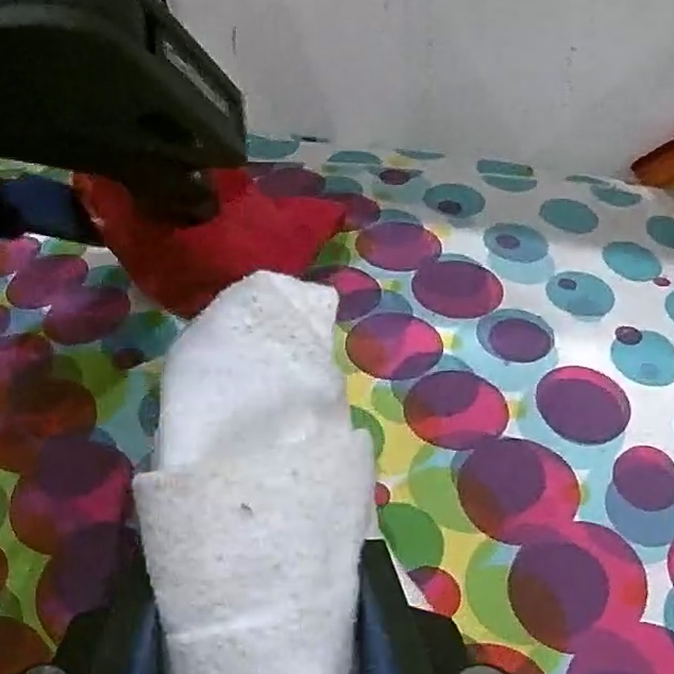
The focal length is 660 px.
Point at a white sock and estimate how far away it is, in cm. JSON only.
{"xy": [254, 523], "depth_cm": 9.8}
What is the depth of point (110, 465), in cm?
17.2
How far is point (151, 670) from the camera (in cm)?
9.0
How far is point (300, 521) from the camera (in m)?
0.098
